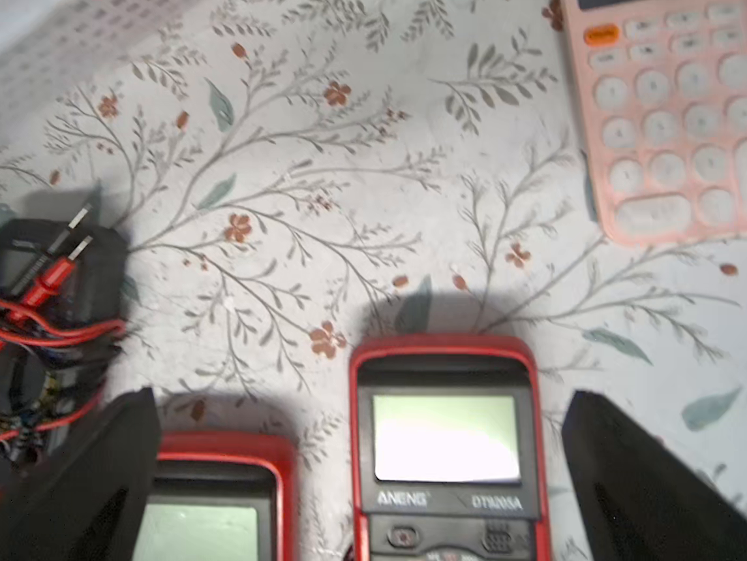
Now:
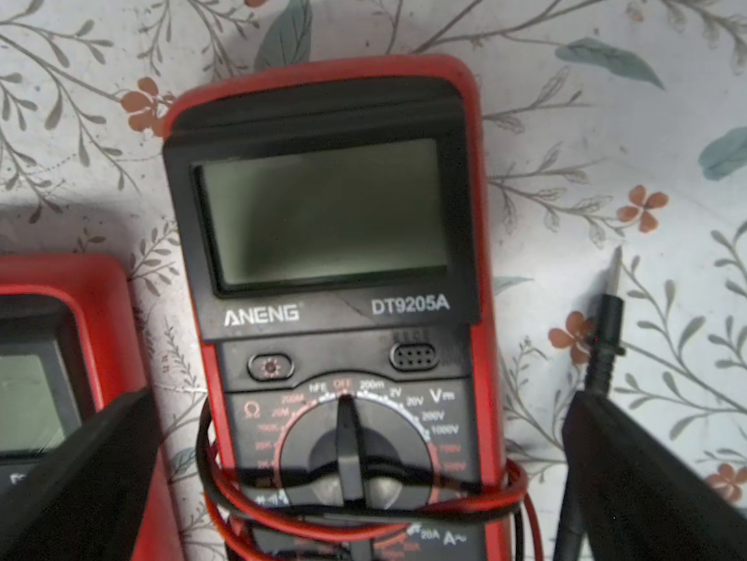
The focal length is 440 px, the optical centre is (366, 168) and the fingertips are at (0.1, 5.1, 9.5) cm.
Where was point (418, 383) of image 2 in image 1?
out of view
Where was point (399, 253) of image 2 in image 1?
[491, 467]
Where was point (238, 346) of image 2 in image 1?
[383, 519]
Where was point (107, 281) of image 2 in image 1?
[290, 458]
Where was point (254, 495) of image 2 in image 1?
out of view
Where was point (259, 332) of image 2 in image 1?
[398, 510]
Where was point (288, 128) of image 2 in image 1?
[427, 379]
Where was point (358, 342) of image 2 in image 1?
[462, 526]
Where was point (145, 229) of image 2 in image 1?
[309, 420]
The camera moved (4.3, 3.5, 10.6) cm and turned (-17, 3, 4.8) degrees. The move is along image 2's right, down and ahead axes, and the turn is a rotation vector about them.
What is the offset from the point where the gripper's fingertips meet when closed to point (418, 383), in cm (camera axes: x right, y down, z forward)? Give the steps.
Match in image 1: out of view, so can't triangulate
Depth ≈ 12.6 cm
Right of the camera ≈ 1.5 cm
Down from the camera ≈ 5.7 cm
Offset = (right, down, depth) - fingertips = (1.5, 5.7, 12.6) - (0.1, 5.1, 9.5) = (1.4, 0.6, 3.1) cm
Between the fingers? no
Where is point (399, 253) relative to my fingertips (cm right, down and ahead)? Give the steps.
Match in image 1: (491, 467)
Lens distortion: small
With the camera's turn undone = (491, 467) rotated by (17, -3, -4.8) degrees = (468, 293)
Shift in x = 468 - 399 = 69 px
Pixels from centre = 468 - 366 = 102 px
Depth = (focal length * move right - pixels from centre * move ahead) / shift = (440 * 4.3 - 102 * 10.6) / 69 = (1892 - 1081.2) / 69 = 810.8 / 69 = 11.8 cm
Right of the camera ≈ 0.9 cm
Down from the camera ≈ 2.1 cm
Offset = (right, down, depth) - fingertips = (0.9, 2.1, 11.8) - (0.1, 5.1, 9.5) = (0.8, -3.0, 2.3) cm
Between the fingers? no
